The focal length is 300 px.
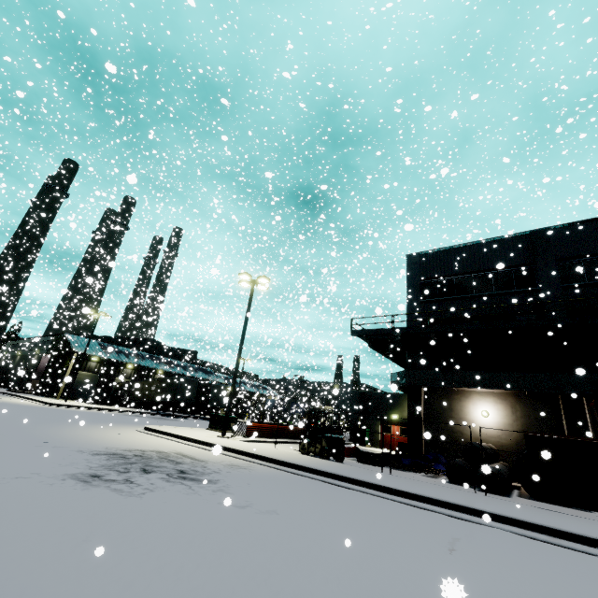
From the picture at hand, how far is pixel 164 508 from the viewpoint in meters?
5.55

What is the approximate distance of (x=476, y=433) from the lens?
17609 mm

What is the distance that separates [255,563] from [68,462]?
6974 millimetres

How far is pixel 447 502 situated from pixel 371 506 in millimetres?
2285

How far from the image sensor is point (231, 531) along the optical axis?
4.96m

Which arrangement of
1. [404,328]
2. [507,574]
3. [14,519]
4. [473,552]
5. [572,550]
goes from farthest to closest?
[404,328] → [572,550] → [473,552] → [507,574] → [14,519]

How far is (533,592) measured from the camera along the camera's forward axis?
425 centimetres

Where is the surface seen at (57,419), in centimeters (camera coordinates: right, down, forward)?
(-1424, 708, 1762)

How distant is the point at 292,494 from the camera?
308 inches

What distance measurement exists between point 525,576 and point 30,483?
909cm

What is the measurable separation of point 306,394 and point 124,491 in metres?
76.4

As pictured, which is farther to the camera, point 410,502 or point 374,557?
point 410,502

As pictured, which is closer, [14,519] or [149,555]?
[149,555]

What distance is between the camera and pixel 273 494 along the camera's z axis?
7.56 metres

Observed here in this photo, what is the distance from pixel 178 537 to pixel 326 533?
102 inches

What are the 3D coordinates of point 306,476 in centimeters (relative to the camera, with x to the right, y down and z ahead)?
(24, 615, 1033)

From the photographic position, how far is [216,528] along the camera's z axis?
500cm

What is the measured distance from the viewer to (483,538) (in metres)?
6.36

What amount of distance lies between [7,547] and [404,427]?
28.5m

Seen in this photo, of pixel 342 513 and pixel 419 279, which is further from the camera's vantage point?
pixel 419 279

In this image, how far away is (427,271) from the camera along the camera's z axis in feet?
75.6

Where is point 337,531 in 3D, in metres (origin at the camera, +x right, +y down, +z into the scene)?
(0.73, 4.37, 5.62)

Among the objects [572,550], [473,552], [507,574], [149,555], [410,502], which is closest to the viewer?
[149,555]
